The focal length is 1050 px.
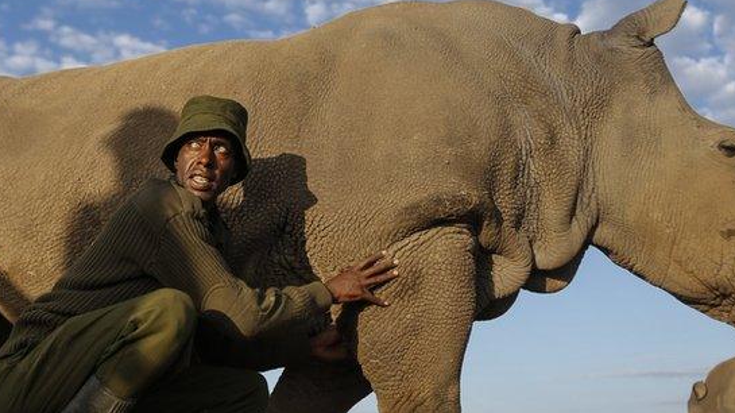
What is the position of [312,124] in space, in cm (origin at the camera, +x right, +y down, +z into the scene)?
(-25, -37, 477)

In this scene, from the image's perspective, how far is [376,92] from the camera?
4790 millimetres

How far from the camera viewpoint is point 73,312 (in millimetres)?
3874

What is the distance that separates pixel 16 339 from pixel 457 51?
8.08ft

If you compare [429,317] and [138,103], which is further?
[138,103]

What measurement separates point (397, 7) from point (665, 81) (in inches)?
58.9

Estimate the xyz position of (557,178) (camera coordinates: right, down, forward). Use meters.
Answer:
(0.93, -0.14, 5.14)

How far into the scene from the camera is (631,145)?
542cm

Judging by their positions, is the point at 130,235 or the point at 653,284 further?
the point at 653,284

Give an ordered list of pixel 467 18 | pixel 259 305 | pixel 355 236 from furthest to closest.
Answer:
pixel 467 18, pixel 355 236, pixel 259 305

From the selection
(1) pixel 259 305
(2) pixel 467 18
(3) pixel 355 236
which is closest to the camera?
(1) pixel 259 305

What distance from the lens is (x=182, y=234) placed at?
3734 millimetres

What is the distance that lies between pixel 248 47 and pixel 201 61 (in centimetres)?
26

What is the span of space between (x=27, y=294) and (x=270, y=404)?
1356 millimetres

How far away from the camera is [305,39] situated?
523 centimetres

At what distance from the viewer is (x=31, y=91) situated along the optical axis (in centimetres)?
587

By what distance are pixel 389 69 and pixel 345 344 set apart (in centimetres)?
131

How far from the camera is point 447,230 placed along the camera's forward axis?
4443mm

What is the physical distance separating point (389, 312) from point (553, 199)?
121cm

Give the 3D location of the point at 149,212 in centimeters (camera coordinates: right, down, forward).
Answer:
(-79, 2, 376)

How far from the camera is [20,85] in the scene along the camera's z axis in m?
5.95

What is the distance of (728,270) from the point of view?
17.5ft

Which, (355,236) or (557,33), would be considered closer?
(355,236)
